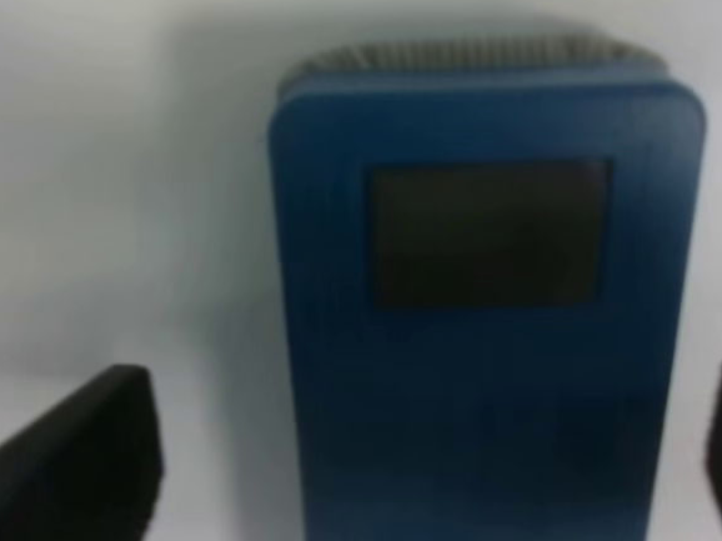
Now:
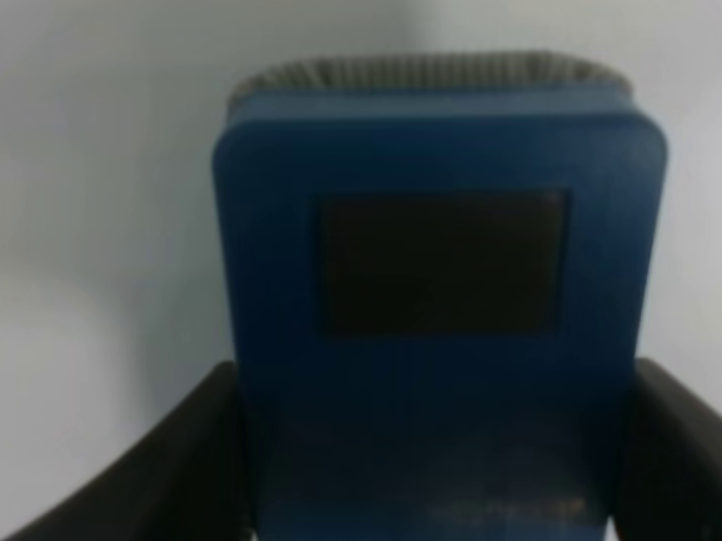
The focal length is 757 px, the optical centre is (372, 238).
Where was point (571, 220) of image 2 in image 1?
moved
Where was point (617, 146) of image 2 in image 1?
moved
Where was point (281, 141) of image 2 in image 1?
moved
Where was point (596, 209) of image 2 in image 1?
moved
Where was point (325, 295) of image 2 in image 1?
moved
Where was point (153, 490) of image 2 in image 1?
on the gripper
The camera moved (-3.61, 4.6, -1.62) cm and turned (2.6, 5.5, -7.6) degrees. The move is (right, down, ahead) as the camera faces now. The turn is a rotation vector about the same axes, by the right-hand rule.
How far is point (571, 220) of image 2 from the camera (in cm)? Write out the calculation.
Same point in image 1: it moved, so can't triangulate
Estimated depth ≈ 9.1 cm
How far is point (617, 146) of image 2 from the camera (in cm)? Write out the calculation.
Same point in image 1: it moved, so can't triangulate
Estimated depth ≈ 8.8 cm
